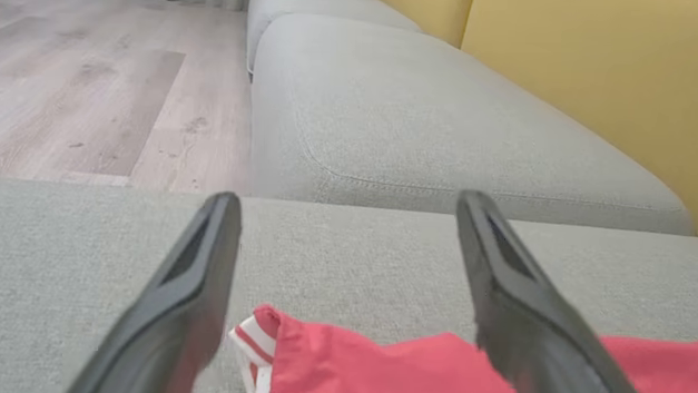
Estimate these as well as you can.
Please give distance of the spot at pixel (x=650, y=106) from the spot at pixel (x=493, y=136). Report lengths in centimeters. A rough figure will do. Don't use digits.
Answer: thirty-four centimetres
How far are the spot at pixel (x=369, y=244) and the spot at pixel (x=277, y=117) from each other? Report lengths in centimeters. A rough figure will do. Don't use digits.
Answer: forty-nine centimetres
Looking at this photo, is the spot at pixel (x=522, y=279) or the spot at pixel (x=277, y=117) farther from where the picture was taken?
Answer: the spot at pixel (x=277, y=117)
So how far away from us is the spot at pixel (x=262, y=1) in this picture? Report lengths in centimeters. A rough figure will do. Don't use digits.
Answer: one hundred ninety-six centimetres
Of the spot at pixel (x=650, y=106) and the spot at pixel (x=369, y=244), is the latter farther from the camera? (Y/N)
Answer: N
Tell me: the spot at pixel (x=493, y=136) or the spot at pixel (x=597, y=15), which is nearer the camera?
Answer: the spot at pixel (x=493, y=136)
How far is the spot at pixel (x=262, y=1) located from the spot at pixel (x=597, y=15)? Report lengths in centimeters. A rough figure will do. Don't use digits.
Answer: one hundred twenty-eight centimetres
